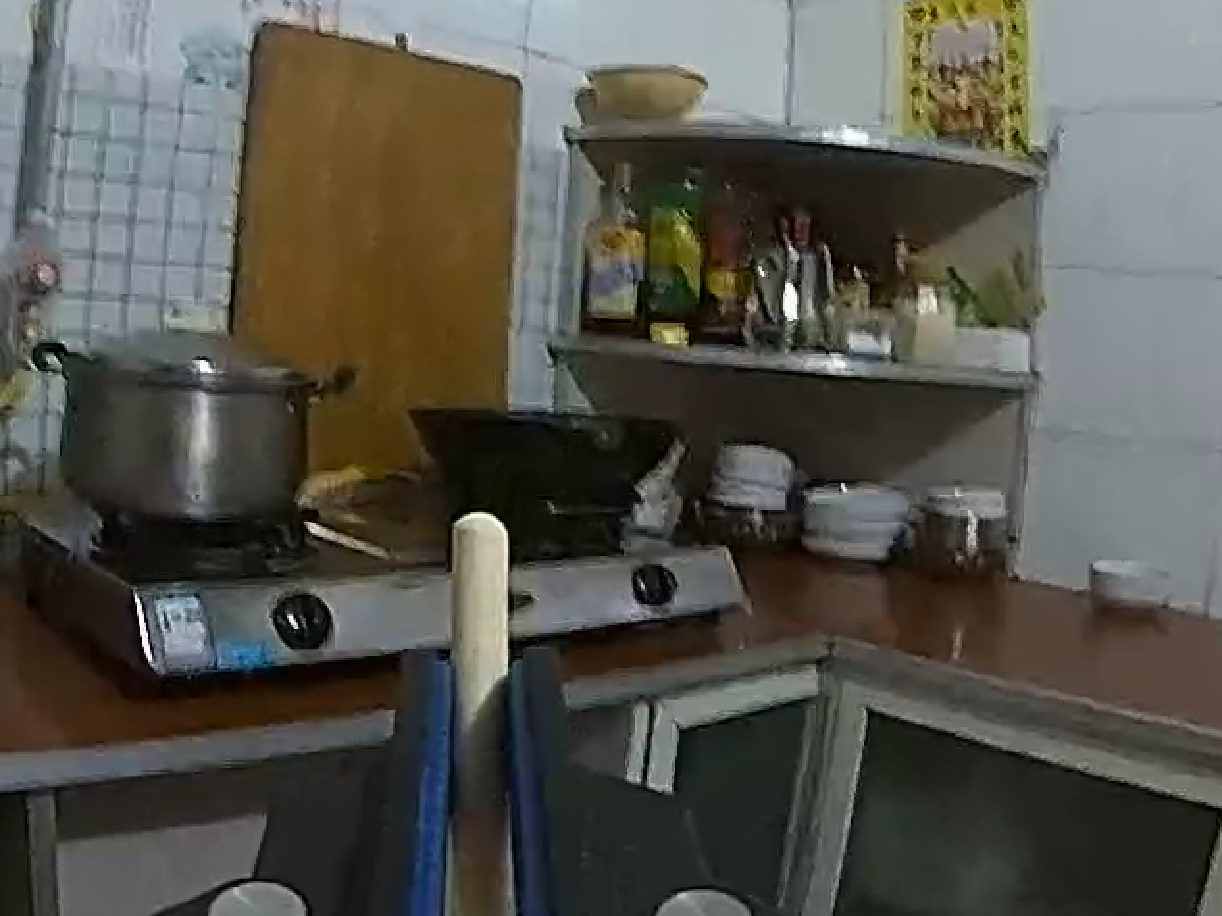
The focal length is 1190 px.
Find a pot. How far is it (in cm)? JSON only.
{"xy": [183, 426], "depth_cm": 105.1}
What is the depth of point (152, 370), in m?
1.041
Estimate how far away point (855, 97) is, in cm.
197.0
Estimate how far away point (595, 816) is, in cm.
9.1
